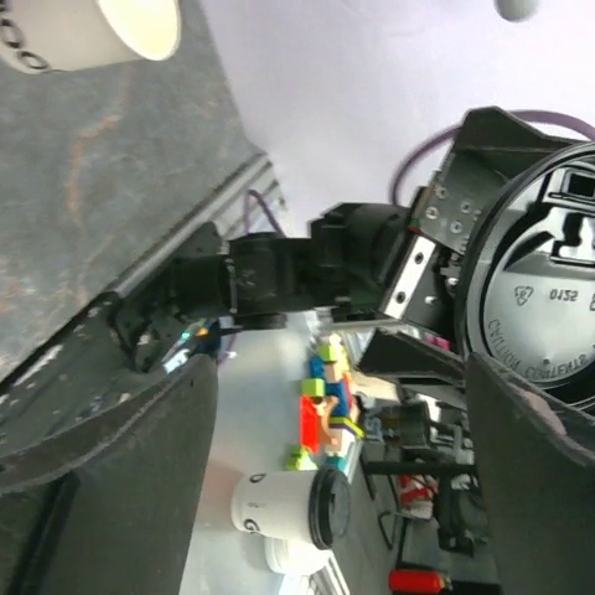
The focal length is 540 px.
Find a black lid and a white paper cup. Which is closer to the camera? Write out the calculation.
Black lid: pixel (331, 492), depth ~ 58.8 cm
White paper cup: pixel (50, 36), depth ~ 35.6 cm
Depths: 35.6 < 58.8
Closer: white paper cup
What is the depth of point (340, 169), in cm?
76.4
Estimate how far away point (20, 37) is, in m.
0.362
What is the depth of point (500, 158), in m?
0.221
